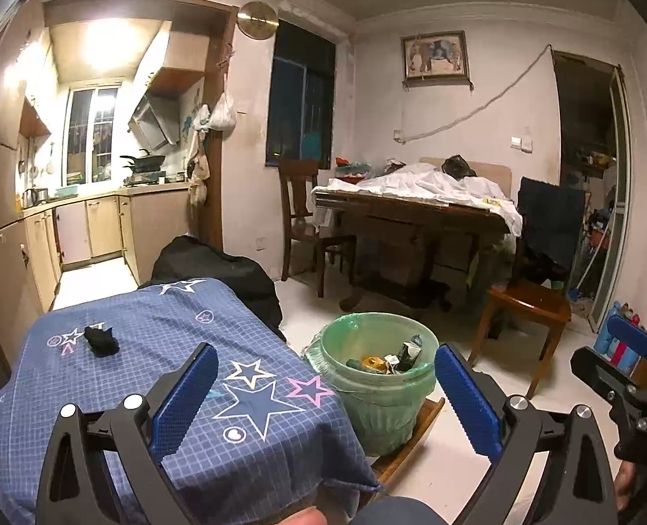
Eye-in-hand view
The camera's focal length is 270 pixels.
### For the black bag near 222,267 and the wooden dining table near 416,214, how much farther from the camera is the first?
[A] 0.27m [B] 0.57m
[B] 0.57m

### I'd like the distance from the camera to the blue star-patterned table near 160,364.
[A] 0.09m [B] 0.36m [C] 0.18m
[B] 0.36m

### I'd like the distance from the camera to the green-lined trash bin near 373,390.
[A] 0.78m [B] 0.22m [C] 0.42m
[C] 0.42m

### Which has the larger depth value, the surface at 369,267 or the surface at 207,153?
[A] the surface at 369,267 [B] the surface at 207,153
[A] the surface at 369,267

### Is the surface at 278,194 more distant from the camera than 4m?
[A] Yes [B] No
[B] No

### So how far is the green-lined trash bin near 373,390 from the wooden dining table near 416,214?
[A] 0.69m [B] 0.42m [C] 0.26m [D] 0.16m
[A] 0.69m

### Depth-wise, which is further back, the surface at 330,86 or the surface at 207,52?
[A] the surface at 330,86 [B] the surface at 207,52
[A] the surface at 330,86

### Let me know the depth of the surface at 214,286.
[A] 0.45m [B] 0.96m [C] 0.66m
[C] 0.66m

